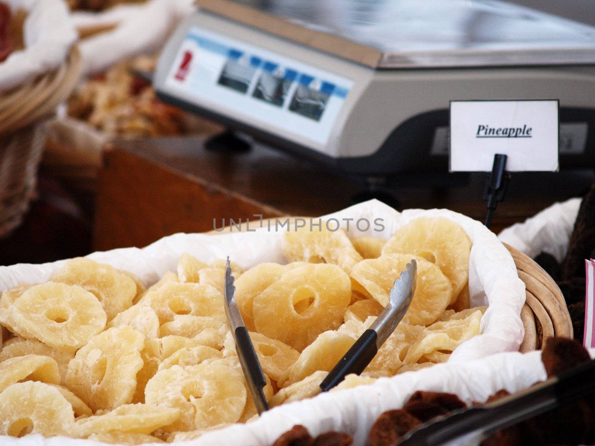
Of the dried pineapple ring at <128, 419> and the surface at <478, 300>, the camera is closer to the dried pineapple ring at <128, 419>.
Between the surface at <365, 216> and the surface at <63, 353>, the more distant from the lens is the surface at <365, 216>.
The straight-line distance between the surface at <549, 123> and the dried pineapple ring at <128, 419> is 570mm.
